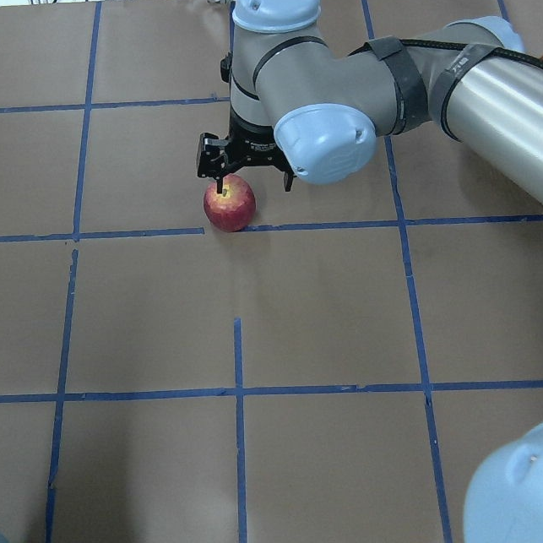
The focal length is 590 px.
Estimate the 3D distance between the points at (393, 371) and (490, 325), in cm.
14.9
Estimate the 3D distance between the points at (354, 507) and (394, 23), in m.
0.785
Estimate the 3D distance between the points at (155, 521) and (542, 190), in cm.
58.5
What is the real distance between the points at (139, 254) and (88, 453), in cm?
28.1
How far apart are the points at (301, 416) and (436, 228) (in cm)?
34.0
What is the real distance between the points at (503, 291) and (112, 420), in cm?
56.6
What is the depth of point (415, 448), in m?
0.744
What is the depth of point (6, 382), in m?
0.806
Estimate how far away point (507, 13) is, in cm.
102.9
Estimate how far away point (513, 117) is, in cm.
41.2
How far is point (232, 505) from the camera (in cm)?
72.3
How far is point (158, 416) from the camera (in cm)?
77.6
